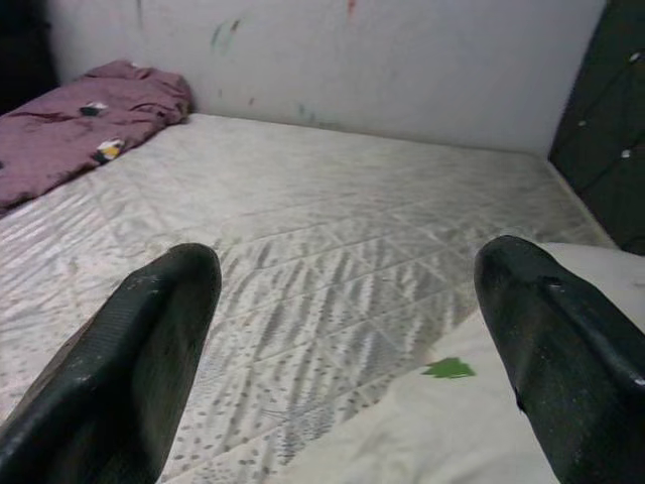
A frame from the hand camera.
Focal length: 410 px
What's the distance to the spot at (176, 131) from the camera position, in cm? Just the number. 128.8
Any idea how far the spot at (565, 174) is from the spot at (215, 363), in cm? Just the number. 105.7
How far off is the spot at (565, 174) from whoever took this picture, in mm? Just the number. 1126
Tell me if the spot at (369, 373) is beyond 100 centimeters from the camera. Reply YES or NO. NO
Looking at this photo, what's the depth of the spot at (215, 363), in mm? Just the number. 540
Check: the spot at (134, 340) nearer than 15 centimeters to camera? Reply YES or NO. YES
